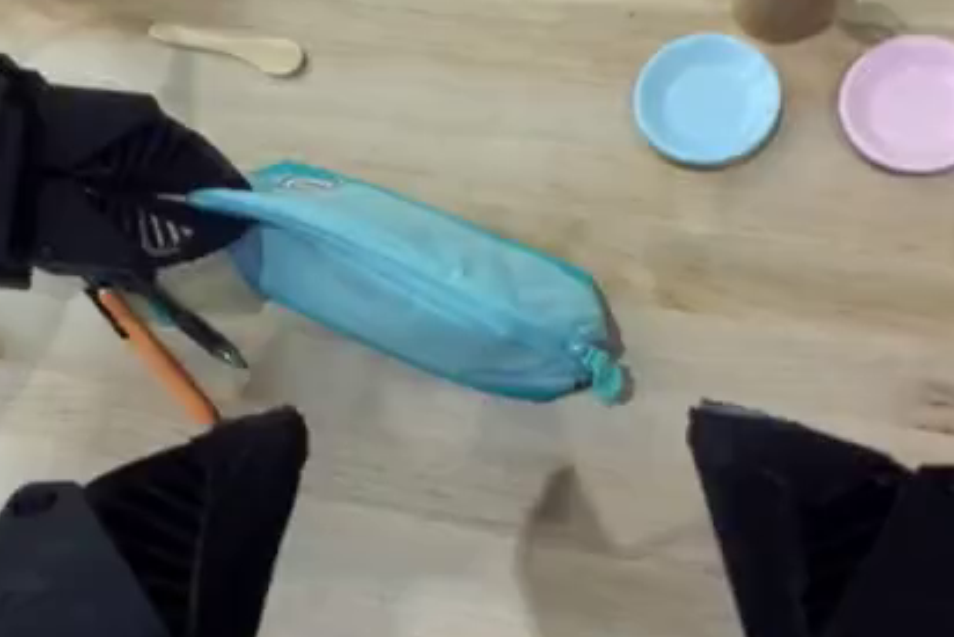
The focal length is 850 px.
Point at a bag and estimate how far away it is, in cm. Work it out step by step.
Pixel: (438, 293)
Edges: (195, 193), (619, 367)
Apparent size = √((619 − 195)² + (367 − 193)²) = 458 px
Real size ≈ 22.5 cm
Distance from the camera = focal length × real size / apparent size = 850 × 22.5 / 458 = 41.8 cm
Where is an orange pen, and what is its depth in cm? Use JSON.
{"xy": [135, 332], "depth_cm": 50.8}
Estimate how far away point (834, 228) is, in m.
0.458
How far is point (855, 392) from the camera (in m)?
0.439
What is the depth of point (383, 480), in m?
0.472
